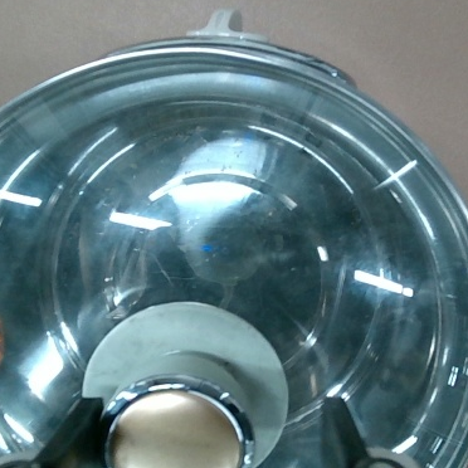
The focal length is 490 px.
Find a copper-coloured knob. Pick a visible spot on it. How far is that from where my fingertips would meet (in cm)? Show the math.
Where the fingertips would meet: at (213, 417), depth ≈ 16.4 cm
Copper-coloured knob: at (175, 447), depth ≈ 14.0 cm
Forward = object depth - fingertip depth = 14.0 - 16.4 = -2.4 cm
Right of the fingertips ≈ -0.9 cm
Down from the fingertips ≈ -0.1 cm
Distance = sqrt(forward^2 + right^2 + down^2) = sqrt((-2.4)^2 + (-0.9)^2 + (-0.1)^2) = 2.6 cm
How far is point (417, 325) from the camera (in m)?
0.20
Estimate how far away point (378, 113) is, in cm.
17.3
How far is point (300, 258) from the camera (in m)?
0.20
